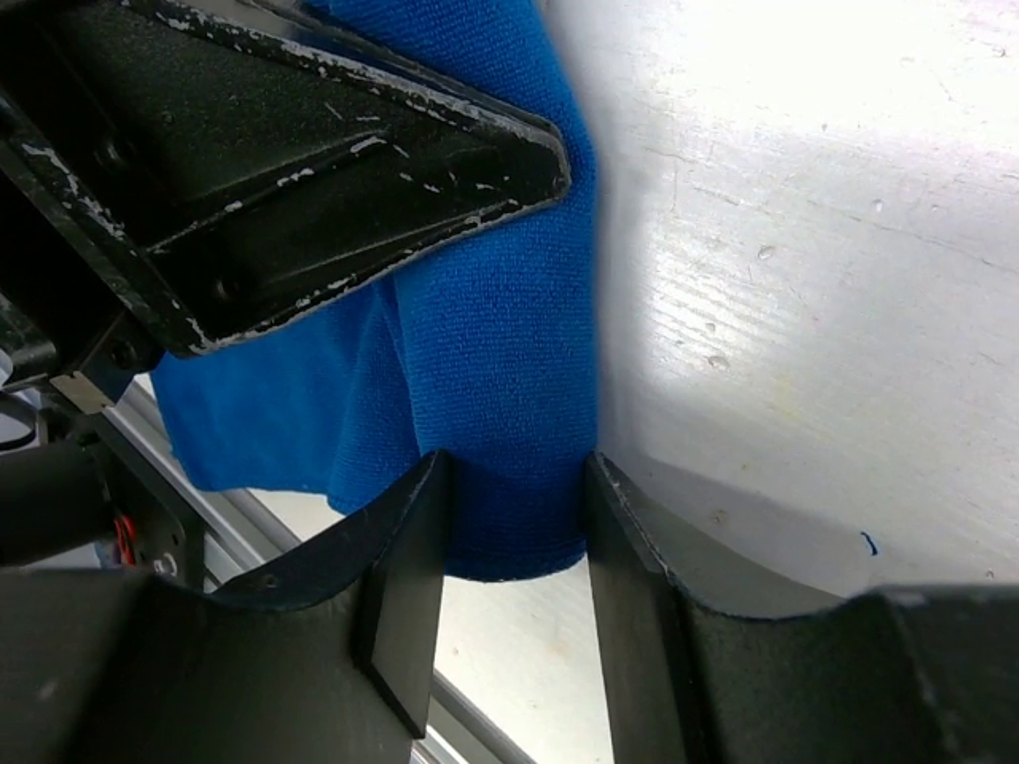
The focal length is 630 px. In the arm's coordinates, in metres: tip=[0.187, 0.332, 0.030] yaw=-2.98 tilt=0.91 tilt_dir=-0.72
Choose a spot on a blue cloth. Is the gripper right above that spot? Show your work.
Blue cloth: at (462, 354)
Spot straight below the gripper: (516, 467)
Error right in the image ≈ -0.005 m
Error up in the image ≈ 0.028 m
Image right, in the arm's axes = (cos(yaw), sin(yaw)) = (cos(-2.98), sin(-2.98)) = (-0.987, -0.161)
Image up, in the arm's axes = (-sin(yaw), cos(yaw)) = (0.161, -0.987)
Move = error right × image right + error up × image up = -0.005 × (-0.987, -0.161) + 0.028 × (0.161, -0.987) = (0.009, -0.027) m
Goal = tip + move = (0.187, 0.332) + (0.009, -0.027) = (0.196, 0.305) m
Distance to move = √(0.009² + (-0.027)²) = 0.028 m
Lined up (within 0.02 m)? 0.028 ≥ 0.02, so no
